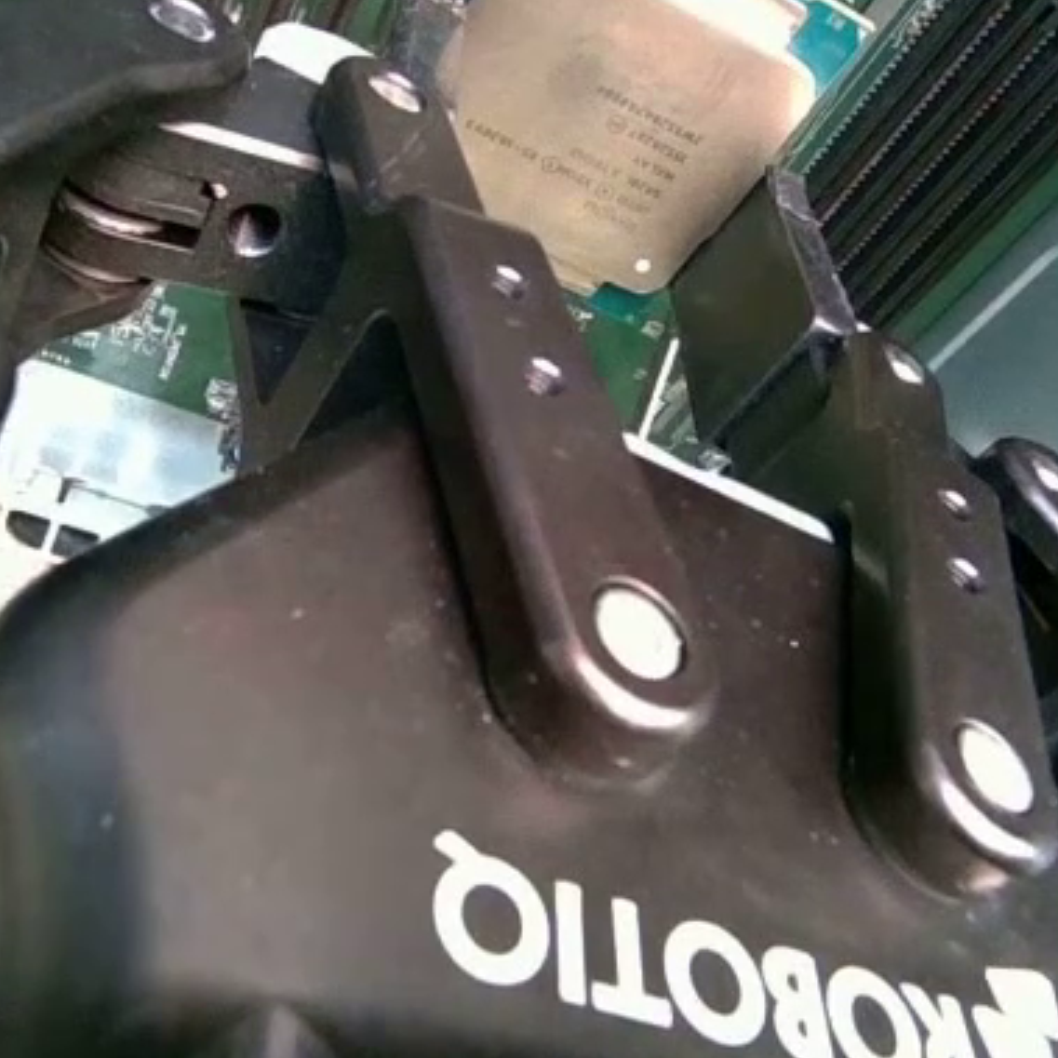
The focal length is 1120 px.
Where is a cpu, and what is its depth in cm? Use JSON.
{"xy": [657, 90], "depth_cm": 12.3}
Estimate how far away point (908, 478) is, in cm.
9.3
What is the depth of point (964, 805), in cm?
6.5
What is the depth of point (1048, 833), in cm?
6.8
